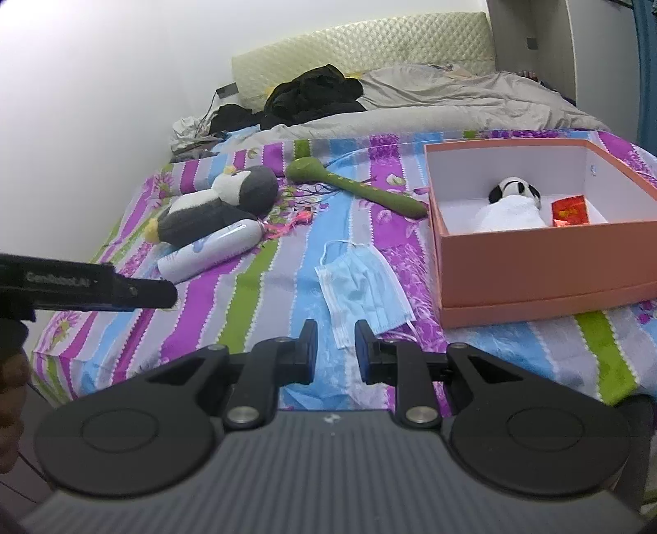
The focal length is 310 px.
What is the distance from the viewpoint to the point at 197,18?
63.70 inches

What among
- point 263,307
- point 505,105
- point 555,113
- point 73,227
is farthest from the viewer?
point 73,227

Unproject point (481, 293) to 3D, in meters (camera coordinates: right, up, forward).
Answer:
(0.151, -0.037, 0.282)

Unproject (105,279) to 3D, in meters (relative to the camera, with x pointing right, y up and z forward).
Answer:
(-0.115, -0.012, 0.123)

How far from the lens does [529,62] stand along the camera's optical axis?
152.0 centimetres

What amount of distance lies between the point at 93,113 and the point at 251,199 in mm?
1331

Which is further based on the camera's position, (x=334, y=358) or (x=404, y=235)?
(x=404, y=235)

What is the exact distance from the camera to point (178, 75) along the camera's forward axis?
1.801 metres

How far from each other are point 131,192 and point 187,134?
599mm

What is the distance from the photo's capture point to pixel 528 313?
0.921 ft

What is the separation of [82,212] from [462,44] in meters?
2.424

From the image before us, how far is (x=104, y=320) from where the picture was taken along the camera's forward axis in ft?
1.569

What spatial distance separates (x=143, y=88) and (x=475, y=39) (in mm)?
2206

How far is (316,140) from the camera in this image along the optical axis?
83.0cm

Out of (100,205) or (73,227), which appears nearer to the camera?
(73,227)

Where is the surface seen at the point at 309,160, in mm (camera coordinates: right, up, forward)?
(-61, 251, 775)

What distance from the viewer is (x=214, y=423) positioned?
58 mm

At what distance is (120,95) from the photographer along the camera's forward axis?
1.278m

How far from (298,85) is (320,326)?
45.81 inches

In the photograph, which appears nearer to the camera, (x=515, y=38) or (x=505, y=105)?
(x=505, y=105)

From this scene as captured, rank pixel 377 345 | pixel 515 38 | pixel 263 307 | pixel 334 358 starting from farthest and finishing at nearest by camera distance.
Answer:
1. pixel 515 38
2. pixel 263 307
3. pixel 334 358
4. pixel 377 345

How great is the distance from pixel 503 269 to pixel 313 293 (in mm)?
257

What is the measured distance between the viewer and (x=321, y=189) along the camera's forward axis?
706 millimetres
